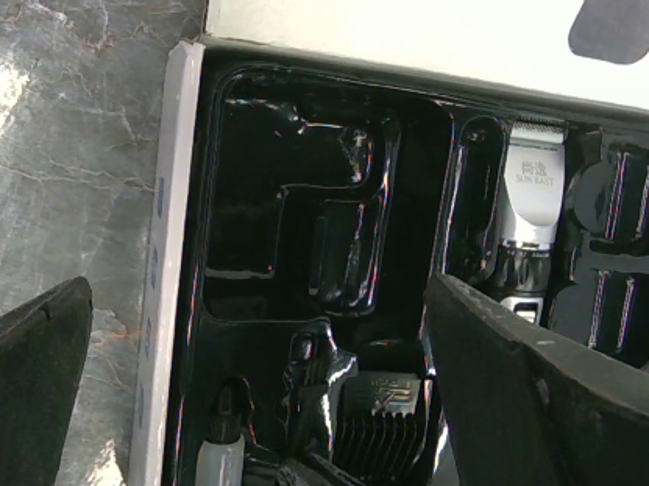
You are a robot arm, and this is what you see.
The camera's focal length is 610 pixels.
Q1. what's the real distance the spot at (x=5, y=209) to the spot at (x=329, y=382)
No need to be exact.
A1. approximately 154 millimetres

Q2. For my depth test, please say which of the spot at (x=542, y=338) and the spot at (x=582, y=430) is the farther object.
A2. the spot at (x=542, y=338)

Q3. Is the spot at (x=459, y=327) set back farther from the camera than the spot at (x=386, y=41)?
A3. no

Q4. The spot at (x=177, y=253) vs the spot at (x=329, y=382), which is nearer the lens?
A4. the spot at (x=177, y=253)

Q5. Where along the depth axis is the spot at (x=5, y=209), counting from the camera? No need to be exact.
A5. approximately 243 millimetres

